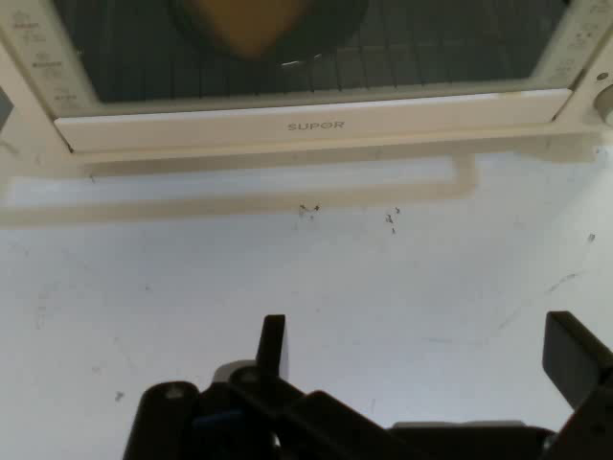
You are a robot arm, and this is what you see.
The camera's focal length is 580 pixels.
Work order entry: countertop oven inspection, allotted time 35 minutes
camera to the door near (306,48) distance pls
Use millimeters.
372

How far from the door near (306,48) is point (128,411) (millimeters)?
277

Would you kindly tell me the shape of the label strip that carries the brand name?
A long, thin rectangle

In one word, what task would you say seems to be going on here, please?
Unclear

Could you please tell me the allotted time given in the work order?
35 minutes

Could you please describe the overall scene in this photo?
A cream-coloured appliance with a dark glass front and the word SUPOR on it sits at the top of the view, on a white surface. The surface has a tan stripe and some small dark marks. Black gripper parts reach in from the bottom and right edges.

